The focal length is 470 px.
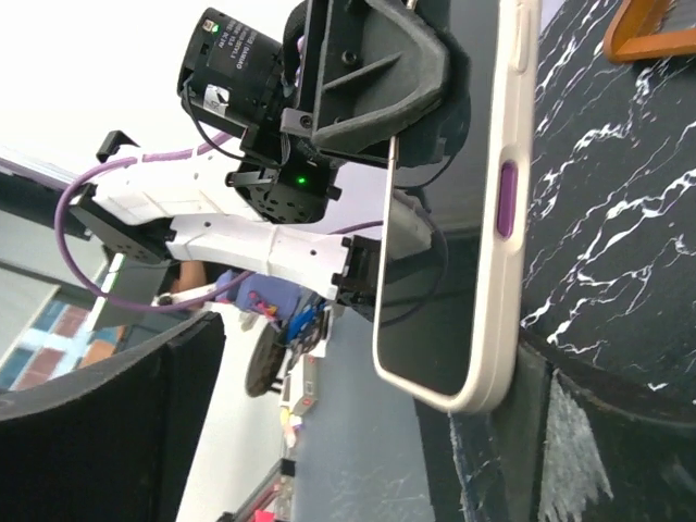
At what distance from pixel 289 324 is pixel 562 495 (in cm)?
103.3

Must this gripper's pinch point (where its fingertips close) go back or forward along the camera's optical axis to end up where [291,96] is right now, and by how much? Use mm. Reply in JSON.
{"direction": "forward", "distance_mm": 136}

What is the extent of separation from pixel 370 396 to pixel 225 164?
0.426 meters

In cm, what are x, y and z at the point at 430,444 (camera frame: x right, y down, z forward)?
(9.0, 20.0, 50.8)

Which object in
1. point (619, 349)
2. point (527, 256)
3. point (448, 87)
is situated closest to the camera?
point (448, 87)

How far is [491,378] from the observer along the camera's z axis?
111 millimetres

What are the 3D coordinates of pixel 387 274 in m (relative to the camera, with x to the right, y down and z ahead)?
(0.015, 0.005, 0.171)

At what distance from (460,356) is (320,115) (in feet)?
0.411

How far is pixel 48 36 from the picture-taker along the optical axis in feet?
2.186

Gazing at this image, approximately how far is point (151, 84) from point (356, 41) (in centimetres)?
60.3

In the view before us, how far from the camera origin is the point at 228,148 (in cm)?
39.4

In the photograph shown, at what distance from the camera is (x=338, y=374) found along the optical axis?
32.78 inches

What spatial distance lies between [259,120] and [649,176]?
31.4 cm

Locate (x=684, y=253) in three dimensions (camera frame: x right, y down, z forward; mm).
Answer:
(239, -5, 320)

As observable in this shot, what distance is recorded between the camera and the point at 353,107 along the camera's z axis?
0.656 feet

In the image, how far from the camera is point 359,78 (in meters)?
0.186

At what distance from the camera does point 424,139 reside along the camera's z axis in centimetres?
15.5

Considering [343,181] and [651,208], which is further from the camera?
[343,181]

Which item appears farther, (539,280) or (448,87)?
(539,280)

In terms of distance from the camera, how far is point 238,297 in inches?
43.99

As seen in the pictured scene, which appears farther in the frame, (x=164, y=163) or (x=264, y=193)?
(x=164, y=163)

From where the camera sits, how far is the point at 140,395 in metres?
0.098

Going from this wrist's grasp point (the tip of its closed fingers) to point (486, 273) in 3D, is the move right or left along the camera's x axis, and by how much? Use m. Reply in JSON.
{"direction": "right", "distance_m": 0.032}

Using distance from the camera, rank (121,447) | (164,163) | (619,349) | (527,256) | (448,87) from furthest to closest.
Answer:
(527,256)
(164,163)
(619,349)
(448,87)
(121,447)

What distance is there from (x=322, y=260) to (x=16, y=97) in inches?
21.95

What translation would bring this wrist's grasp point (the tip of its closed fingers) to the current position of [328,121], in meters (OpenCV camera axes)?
(-0.008, -0.078, 0.051)

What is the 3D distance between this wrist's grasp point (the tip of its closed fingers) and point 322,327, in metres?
0.823
